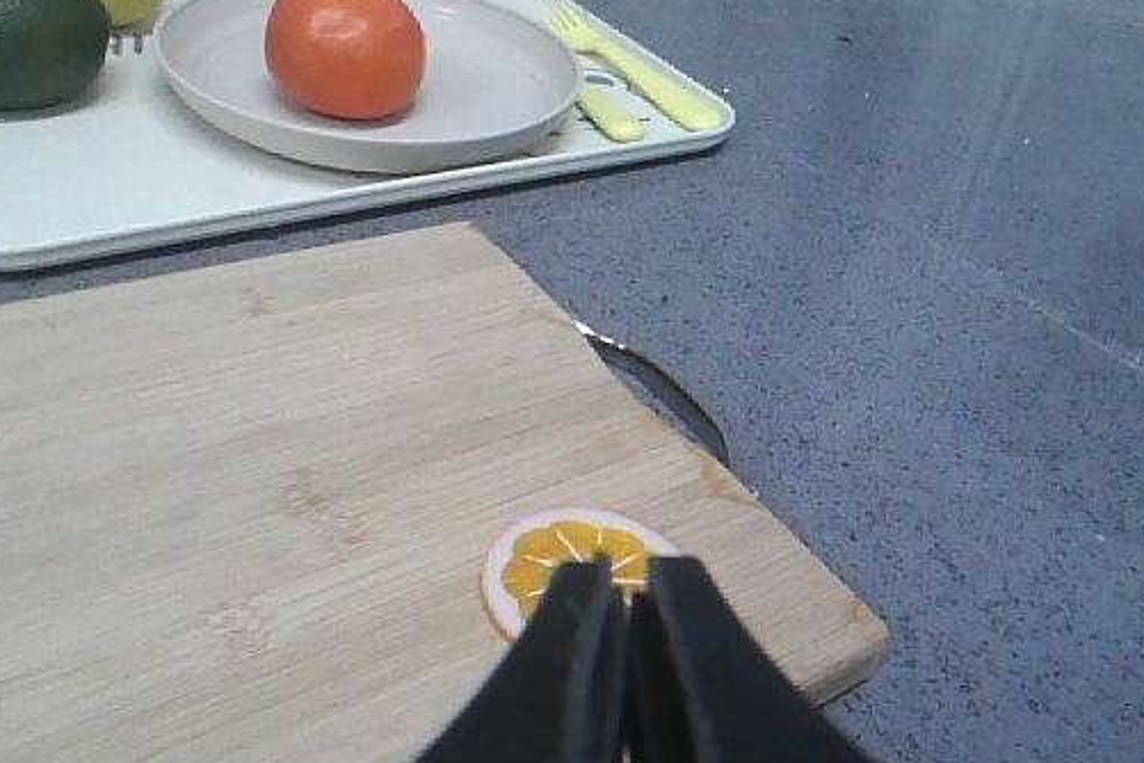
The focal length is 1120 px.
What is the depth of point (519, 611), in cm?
28.9
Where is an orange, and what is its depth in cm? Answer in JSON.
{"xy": [343, 39], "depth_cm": 49.1}
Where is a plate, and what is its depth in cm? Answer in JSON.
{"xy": [501, 81], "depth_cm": 60.1}
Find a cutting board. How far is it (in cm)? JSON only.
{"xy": [206, 501], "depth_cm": 30.8}
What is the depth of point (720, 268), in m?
0.481
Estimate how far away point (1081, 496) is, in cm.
39.1
